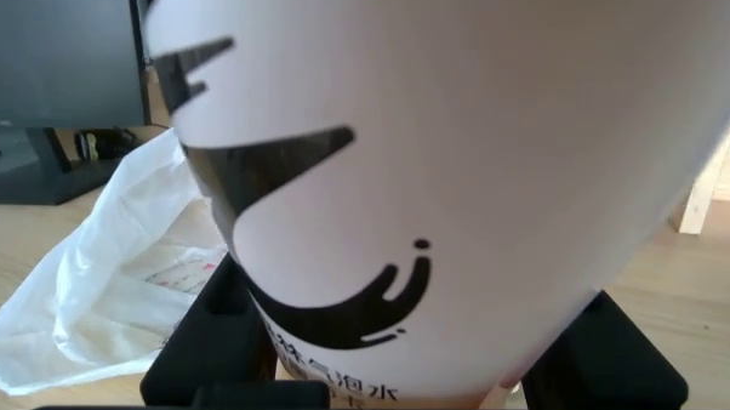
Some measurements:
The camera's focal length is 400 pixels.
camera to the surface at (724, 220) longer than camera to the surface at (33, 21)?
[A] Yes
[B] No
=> [B]
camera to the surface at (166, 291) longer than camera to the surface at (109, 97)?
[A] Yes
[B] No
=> [B]
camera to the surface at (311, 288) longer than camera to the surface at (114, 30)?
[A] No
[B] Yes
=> [A]
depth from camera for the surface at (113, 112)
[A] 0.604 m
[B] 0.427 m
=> [A]
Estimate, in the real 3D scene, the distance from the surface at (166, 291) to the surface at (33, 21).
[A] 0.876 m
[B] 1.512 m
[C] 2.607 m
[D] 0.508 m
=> [D]
